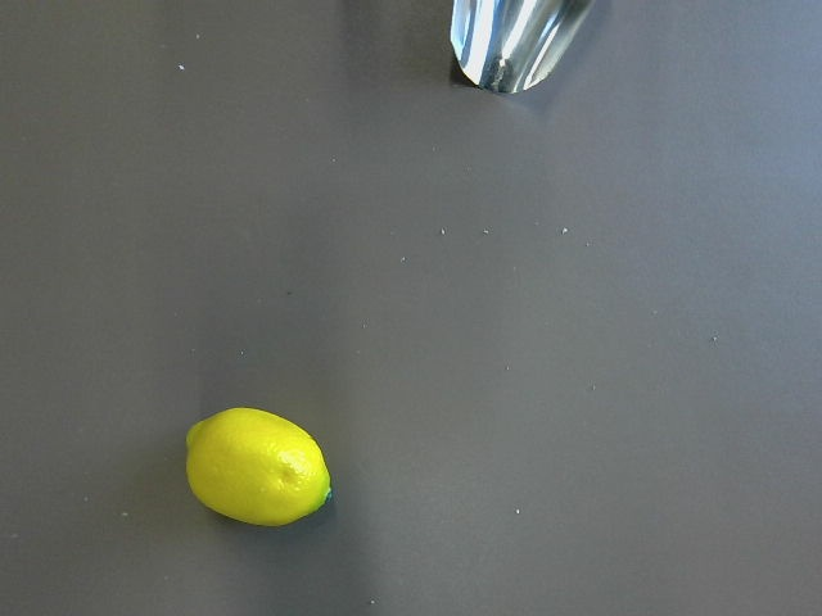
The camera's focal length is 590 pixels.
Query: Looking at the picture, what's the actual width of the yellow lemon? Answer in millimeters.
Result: 82 millimetres
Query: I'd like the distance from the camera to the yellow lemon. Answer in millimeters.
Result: 344 millimetres
